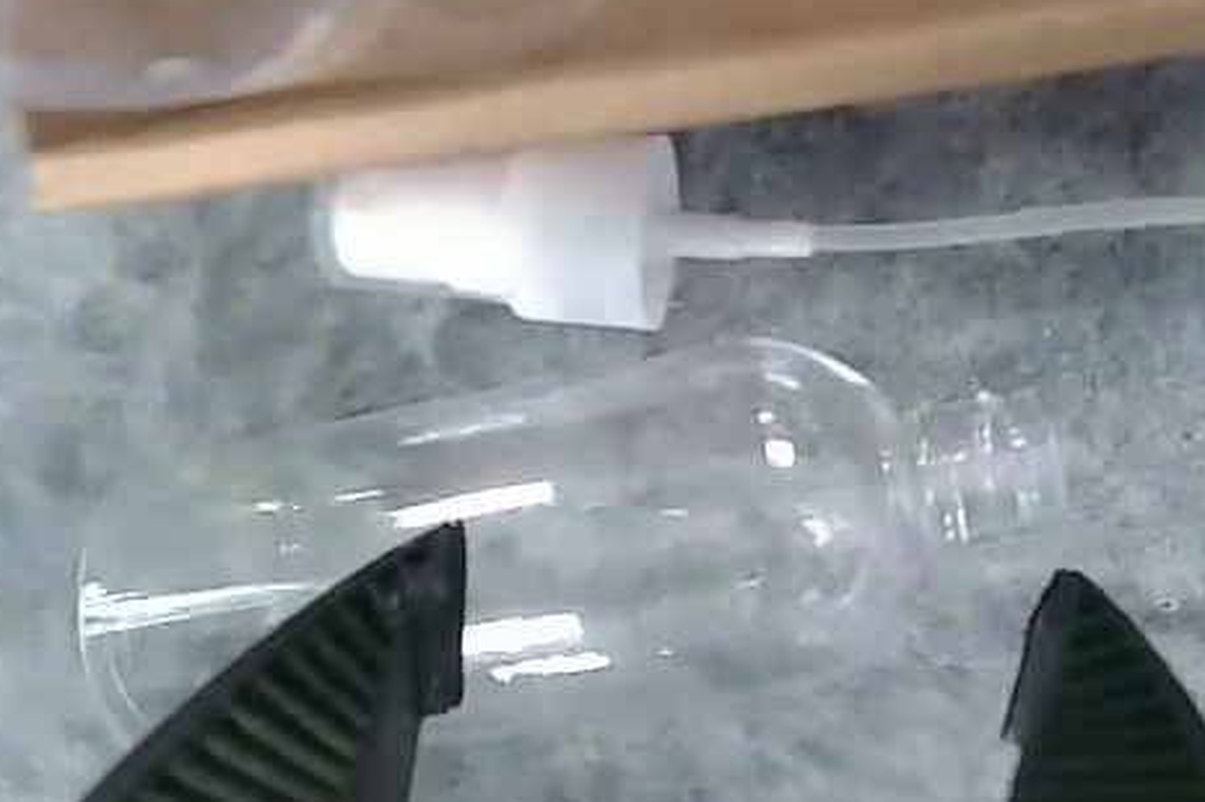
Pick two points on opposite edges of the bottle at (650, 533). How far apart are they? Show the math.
Physical span ≈ 15.0 cm
Endpoints: (81, 648), (1056, 452)
Span in the image = √((1056 - 81)² + (648 - 452)²) = 995 px
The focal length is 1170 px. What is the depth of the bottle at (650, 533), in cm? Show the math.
Distance from the camera = focal length × physical span / span in the image = 1170 × 15.0 / 995 = 17.6 cm
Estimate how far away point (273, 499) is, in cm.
17.6
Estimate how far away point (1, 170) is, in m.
0.172
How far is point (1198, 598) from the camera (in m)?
0.153
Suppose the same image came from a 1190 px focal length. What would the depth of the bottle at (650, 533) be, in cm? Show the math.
Distance from the camera = focal length × physical span / span in the image = 1190 × 15.0 / 995 = 17.9 cm
